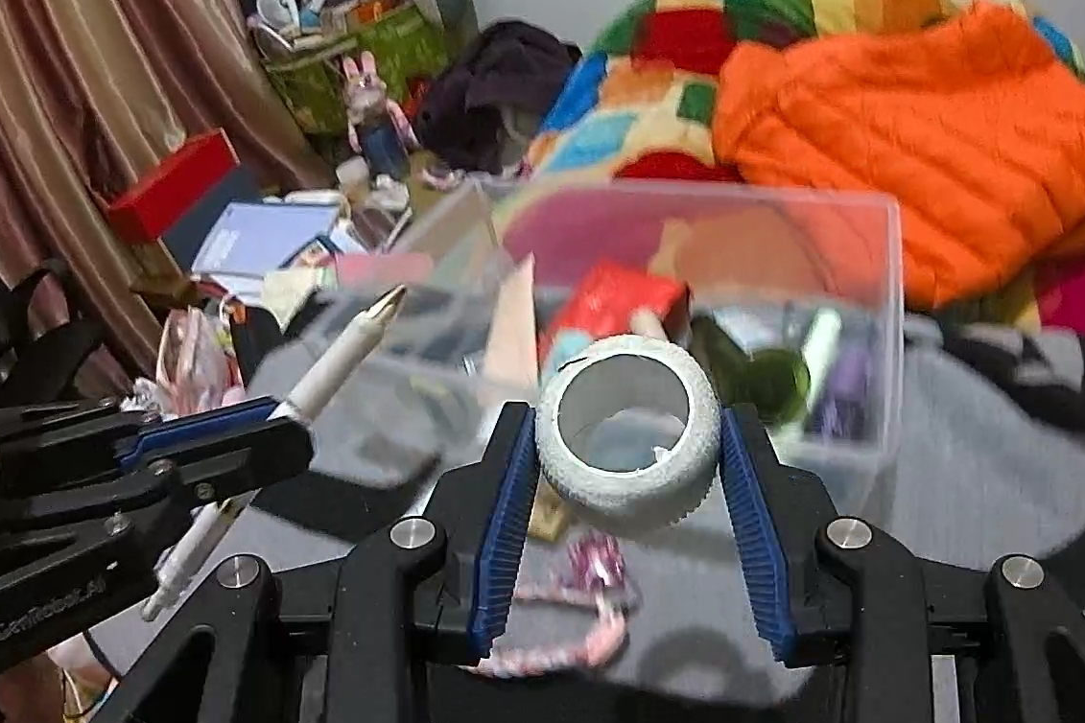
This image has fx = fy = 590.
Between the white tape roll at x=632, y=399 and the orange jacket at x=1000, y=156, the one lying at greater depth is the orange jacket.
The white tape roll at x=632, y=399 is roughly 3.5 cm across.
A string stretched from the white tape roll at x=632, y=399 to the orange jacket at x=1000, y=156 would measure 46.7 cm.
